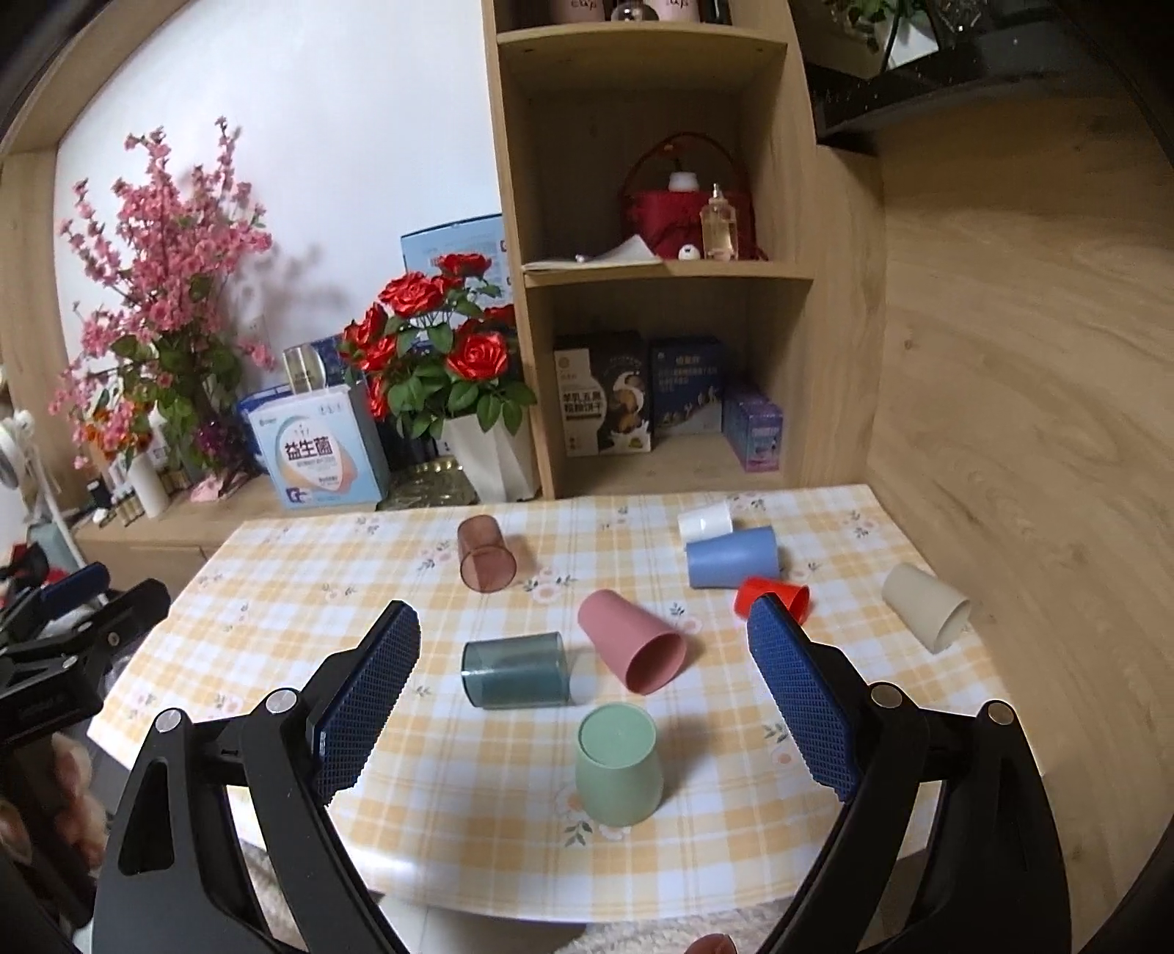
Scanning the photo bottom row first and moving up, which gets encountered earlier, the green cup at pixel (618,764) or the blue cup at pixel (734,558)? the green cup
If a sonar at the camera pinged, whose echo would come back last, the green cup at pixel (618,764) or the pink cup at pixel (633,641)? the pink cup
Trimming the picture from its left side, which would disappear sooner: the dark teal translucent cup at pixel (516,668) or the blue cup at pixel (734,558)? the dark teal translucent cup
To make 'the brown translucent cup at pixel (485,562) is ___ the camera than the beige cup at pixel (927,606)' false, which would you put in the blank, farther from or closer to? closer to
